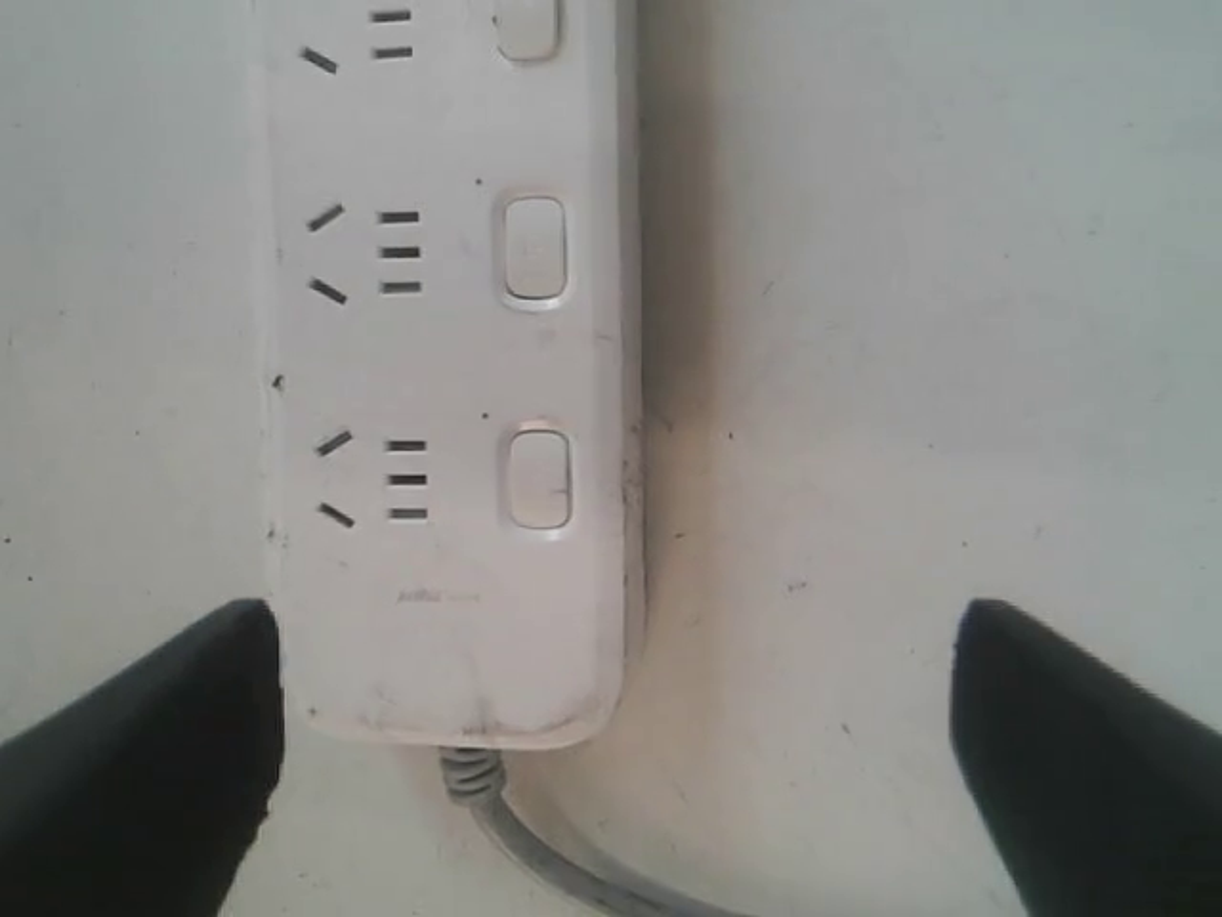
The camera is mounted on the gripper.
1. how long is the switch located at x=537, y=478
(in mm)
roughly 17 mm
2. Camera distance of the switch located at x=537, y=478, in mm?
roughly 164 mm
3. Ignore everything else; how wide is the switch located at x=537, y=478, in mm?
roughly 11 mm
